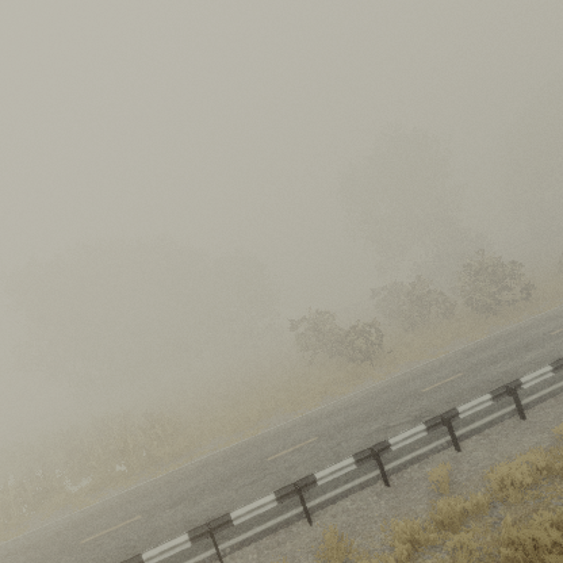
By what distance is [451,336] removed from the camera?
22.8 m

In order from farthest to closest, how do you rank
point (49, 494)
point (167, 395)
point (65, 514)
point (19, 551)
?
point (167, 395)
point (49, 494)
point (65, 514)
point (19, 551)

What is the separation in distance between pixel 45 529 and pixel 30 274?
32592 millimetres

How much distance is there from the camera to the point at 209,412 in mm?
24932

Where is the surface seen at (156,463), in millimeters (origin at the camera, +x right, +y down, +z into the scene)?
(-5489, 8006, 17974)

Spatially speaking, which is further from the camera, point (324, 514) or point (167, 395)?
point (167, 395)

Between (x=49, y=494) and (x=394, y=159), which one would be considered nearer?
(x=49, y=494)

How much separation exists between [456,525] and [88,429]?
920 inches

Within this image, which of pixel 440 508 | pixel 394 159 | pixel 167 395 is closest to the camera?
pixel 440 508

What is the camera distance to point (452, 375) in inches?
618

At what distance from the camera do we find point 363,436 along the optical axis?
41.6 feet

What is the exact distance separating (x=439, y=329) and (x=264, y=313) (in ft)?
94.9

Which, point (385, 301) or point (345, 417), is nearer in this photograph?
point (345, 417)

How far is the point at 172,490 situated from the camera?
43.5 feet

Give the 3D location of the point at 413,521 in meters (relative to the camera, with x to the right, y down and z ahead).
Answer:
(2.36, 4.36, 7.62)

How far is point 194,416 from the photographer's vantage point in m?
24.4

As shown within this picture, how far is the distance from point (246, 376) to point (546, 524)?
26.6m

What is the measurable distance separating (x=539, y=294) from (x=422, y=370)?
1177 centimetres

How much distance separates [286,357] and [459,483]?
26.6 meters

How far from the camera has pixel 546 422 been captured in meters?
10.5
